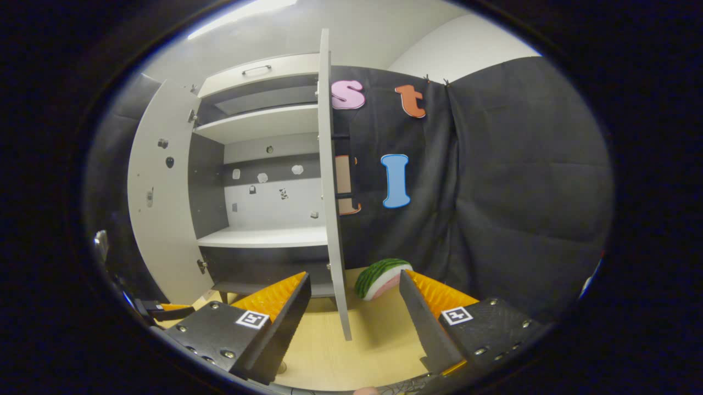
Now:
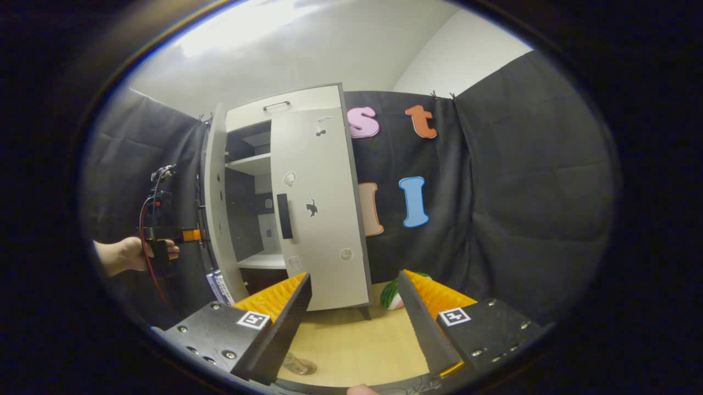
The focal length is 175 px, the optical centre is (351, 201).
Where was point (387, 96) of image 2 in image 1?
[377, 73]
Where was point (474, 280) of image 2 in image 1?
[454, 271]
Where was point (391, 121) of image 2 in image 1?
[378, 96]
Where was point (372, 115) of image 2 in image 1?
[359, 88]
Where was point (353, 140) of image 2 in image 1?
[335, 111]
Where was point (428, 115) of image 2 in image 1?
[418, 95]
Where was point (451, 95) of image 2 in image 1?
[445, 81]
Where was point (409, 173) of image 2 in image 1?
[393, 150]
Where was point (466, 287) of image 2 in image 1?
[446, 278]
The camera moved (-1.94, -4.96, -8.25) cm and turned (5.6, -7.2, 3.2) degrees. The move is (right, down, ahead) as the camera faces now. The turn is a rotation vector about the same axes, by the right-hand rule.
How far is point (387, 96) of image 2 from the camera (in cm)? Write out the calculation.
Same point in image 1: (377, 73)
Lens distortion: too large to triangulate
Depth by eye ≈ 94.3 cm
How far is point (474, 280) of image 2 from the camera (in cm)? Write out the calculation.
Same point in image 1: (454, 271)
Lens distortion: too large to triangulate
Depth by eye ≈ 86.7 cm
